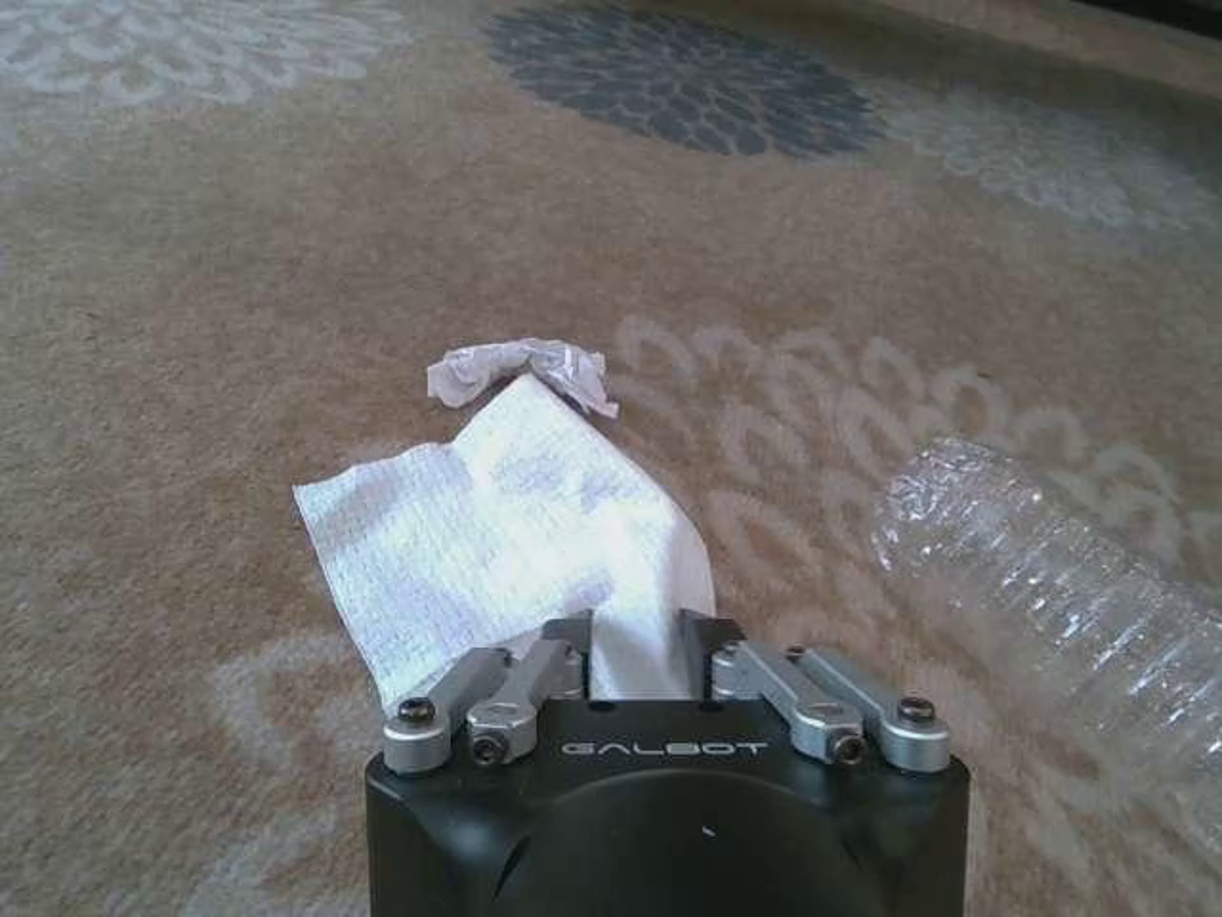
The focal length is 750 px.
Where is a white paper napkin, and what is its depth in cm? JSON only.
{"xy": [487, 537], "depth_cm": 25.9}
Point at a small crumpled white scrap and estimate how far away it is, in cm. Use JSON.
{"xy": [516, 362], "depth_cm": 31.9}
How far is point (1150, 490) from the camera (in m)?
0.353
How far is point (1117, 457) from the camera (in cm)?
36.9
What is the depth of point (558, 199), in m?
0.460
